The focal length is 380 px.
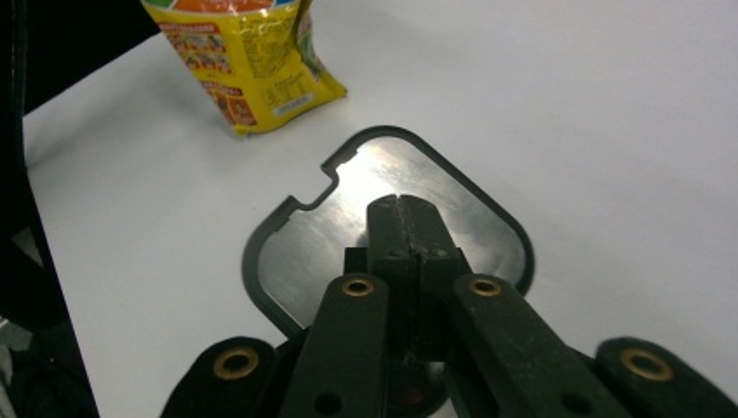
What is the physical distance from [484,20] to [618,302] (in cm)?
25.7

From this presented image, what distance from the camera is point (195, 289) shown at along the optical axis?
253mm

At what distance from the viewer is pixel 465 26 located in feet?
1.09

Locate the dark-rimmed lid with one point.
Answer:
(322, 235)

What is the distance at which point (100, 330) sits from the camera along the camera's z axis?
0.26 m

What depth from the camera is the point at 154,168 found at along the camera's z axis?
12.95 inches

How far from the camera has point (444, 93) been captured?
0.29 m

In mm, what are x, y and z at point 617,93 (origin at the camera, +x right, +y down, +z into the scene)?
(169, -78, 255)

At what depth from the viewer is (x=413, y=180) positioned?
25.5cm

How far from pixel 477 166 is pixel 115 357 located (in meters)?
0.27

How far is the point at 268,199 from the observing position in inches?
10.98

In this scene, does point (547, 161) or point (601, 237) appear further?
point (547, 161)

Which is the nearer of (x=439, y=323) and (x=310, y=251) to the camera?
(x=439, y=323)

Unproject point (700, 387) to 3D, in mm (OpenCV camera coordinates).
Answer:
(45, 25, 52)

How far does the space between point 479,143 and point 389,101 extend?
0.278ft

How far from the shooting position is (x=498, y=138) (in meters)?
0.26

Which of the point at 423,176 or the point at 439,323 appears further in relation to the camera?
the point at 423,176

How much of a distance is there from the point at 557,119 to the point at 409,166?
10.5 cm
